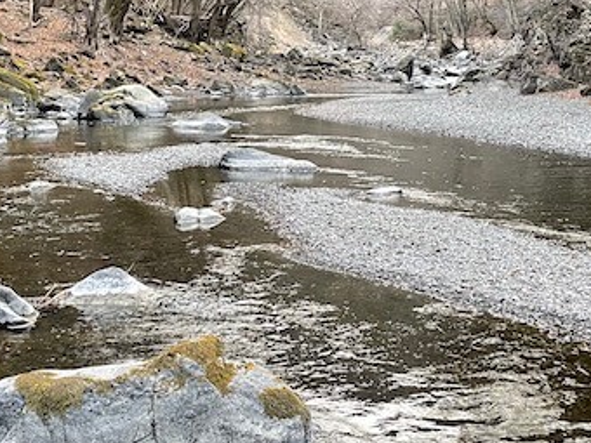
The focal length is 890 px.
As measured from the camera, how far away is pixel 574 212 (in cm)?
1179

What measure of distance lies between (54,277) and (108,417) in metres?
4.20

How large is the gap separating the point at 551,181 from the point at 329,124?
11.2 metres

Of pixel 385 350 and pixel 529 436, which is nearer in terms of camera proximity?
pixel 529 436

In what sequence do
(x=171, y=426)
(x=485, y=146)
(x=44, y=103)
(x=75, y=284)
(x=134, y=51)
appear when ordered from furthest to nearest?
1. (x=134, y=51)
2. (x=44, y=103)
3. (x=485, y=146)
4. (x=75, y=284)
5. (x=171, y=426)

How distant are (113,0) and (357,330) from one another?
30.7 meters

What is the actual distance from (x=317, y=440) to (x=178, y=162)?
1196 cm

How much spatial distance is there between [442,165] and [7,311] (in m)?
10.8

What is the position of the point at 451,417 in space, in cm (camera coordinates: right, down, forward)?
(97, 122, 555)

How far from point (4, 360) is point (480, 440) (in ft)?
11.3

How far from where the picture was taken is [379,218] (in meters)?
11.4

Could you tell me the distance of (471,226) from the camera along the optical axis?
10906 mm

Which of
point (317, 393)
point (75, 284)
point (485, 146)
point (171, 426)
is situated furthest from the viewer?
point (485, 146)

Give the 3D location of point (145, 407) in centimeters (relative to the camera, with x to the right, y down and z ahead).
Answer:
(-83, 102, 494)

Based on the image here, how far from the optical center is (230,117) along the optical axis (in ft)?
87.3

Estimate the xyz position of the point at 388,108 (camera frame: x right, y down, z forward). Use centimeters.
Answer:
(304, -369, 2908)

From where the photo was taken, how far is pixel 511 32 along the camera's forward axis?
61.4 meters

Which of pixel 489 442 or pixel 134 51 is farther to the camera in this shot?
pixel 134 51

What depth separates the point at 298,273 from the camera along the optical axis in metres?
8.98

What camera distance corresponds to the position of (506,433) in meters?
5.32

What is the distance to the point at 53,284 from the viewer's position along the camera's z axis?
8551 millimetres

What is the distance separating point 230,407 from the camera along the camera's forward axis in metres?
5.03

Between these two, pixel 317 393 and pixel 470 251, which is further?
pixel 470 251
